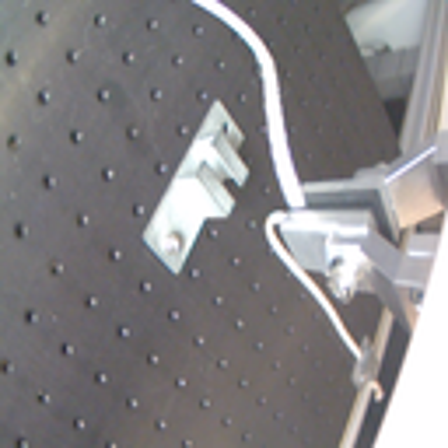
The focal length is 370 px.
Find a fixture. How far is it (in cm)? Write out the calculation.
Location: (201, 187)
Endpoints: (176, 177), (232, 206)
Size in the image = √((232 − 176)² + (206 − 177)²) = 63 px
True size ≈ 3.7 cm
Distance from the camera = focal length × true size ÷ size in the image = 370 × 3.7 ÷ 63 = 21.7 cm
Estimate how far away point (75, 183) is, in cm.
19.2
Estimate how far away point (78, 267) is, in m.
0.194
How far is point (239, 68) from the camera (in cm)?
26.2
